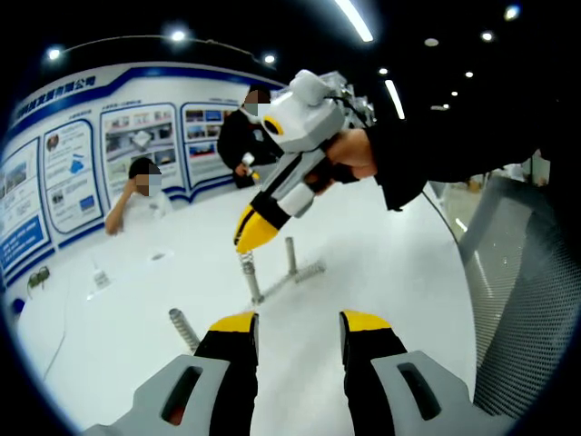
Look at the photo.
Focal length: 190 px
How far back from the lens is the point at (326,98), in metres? 0.164 metres
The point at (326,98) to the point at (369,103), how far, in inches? 153.9 inches
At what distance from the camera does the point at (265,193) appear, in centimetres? 21.7 centimetres
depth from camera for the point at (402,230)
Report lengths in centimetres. 38.4 centimetres
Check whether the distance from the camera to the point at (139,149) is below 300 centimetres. yes
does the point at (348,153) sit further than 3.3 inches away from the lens yes
